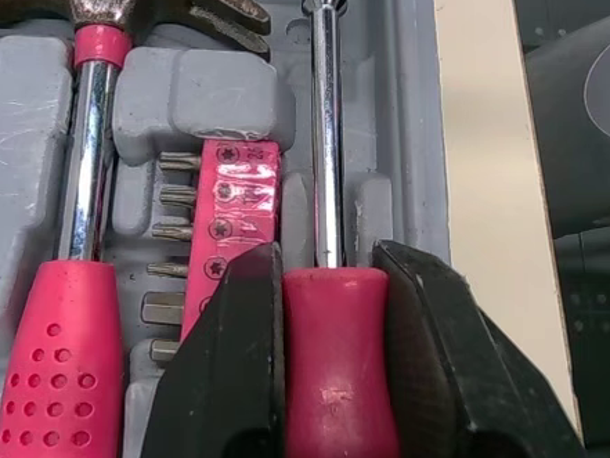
| the spot at pixel (x=287, y=260) depth beyond the spot at pixel (x=383, y=415) (cm) | 2.6 |
| the spot at pixel (x=295, y=49) z distance from camera (cm) | 13.0 |
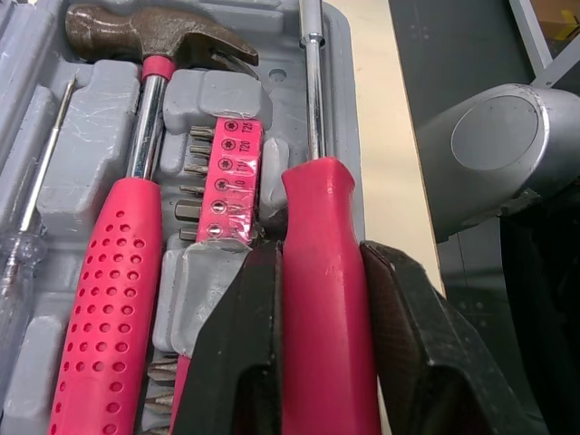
| the spot at pixel (x=359, y=157) z distance from camera (cm) | 12.1 |
